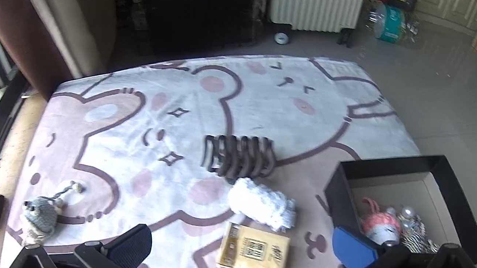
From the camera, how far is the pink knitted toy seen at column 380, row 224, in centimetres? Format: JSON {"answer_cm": 29.0}
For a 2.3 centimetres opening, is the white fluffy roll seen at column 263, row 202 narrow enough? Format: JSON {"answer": false}
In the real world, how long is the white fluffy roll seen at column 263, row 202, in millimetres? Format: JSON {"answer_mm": 88}
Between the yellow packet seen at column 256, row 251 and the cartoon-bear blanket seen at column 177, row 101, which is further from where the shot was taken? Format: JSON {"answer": "cartoon-bear blanket"}
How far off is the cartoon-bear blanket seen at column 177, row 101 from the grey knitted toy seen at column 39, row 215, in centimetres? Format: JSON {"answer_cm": 30.4}
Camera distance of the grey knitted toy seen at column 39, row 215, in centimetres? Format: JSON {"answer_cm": 29.1}
